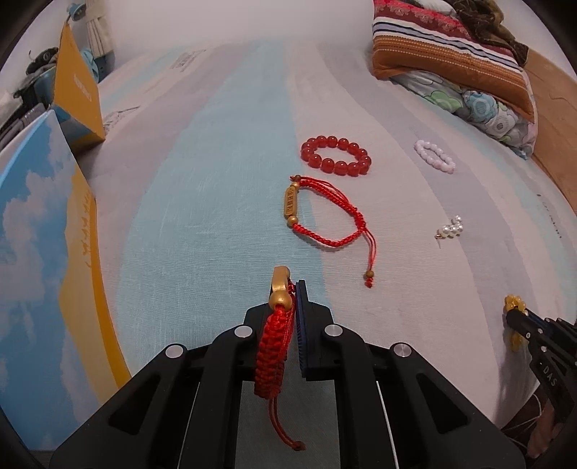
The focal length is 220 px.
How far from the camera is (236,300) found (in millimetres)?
131

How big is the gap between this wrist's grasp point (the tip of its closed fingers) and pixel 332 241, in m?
0.049

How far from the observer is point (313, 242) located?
15.7cm

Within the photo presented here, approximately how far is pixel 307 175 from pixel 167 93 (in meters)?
0.454

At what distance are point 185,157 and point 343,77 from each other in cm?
57.2

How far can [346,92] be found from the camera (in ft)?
1.380

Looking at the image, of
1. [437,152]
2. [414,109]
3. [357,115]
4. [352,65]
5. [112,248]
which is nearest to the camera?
[112,248]

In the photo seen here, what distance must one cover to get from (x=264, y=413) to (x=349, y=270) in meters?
0.107

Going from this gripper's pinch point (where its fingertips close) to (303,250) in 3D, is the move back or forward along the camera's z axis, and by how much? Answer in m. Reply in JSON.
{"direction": "forward", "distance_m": 0.023}

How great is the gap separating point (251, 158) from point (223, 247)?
0.108 meters

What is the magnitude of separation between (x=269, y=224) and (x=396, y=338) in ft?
0.400

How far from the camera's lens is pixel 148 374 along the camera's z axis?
48 millimetres

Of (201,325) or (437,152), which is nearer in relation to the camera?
(201,325)

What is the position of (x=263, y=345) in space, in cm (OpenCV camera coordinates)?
(-0.8, 3.7, 6.9)

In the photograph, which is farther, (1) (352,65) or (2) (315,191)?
(1) (352,65)

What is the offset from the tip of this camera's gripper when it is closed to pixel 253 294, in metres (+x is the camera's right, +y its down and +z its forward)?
(-0.021, 0.001, 0.003)

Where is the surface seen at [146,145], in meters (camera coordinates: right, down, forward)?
(-0.184, -0.120, 0.230)

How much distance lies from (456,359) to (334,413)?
0.101 m

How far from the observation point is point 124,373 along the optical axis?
0.091 meters

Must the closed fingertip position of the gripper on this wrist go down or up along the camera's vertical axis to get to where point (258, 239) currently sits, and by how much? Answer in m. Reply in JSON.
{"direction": "up", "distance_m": 0.034}

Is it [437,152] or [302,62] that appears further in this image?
[302,62]

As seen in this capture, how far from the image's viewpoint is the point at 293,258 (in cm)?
15.0

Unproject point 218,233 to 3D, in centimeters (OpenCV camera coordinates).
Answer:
(-5.0, -0.3, 15.7)

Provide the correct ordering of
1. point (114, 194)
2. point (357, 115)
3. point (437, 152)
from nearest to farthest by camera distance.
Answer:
1. point (114, 194)
2. point (437, 152)
3. point (357, 115)

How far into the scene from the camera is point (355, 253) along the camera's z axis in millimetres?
155

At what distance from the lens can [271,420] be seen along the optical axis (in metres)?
0.084

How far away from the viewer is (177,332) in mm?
115
